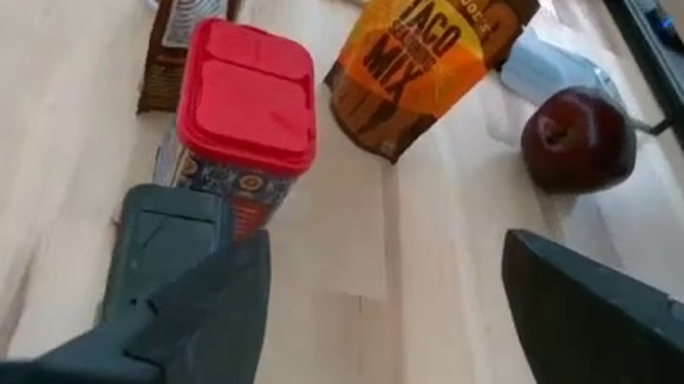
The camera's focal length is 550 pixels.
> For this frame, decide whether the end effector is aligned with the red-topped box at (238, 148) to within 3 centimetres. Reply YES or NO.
NO.
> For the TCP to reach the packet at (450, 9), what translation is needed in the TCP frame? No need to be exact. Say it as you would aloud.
Right: four centimetres, up: three centimetres and forward: eighteen centimetres.
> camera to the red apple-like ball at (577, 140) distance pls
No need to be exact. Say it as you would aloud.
Thirty-three centimetres.
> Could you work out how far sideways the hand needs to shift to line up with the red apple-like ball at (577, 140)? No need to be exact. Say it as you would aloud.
Right: fourteen centimetres.
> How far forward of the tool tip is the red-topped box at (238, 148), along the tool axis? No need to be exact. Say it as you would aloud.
Seven centimetres.
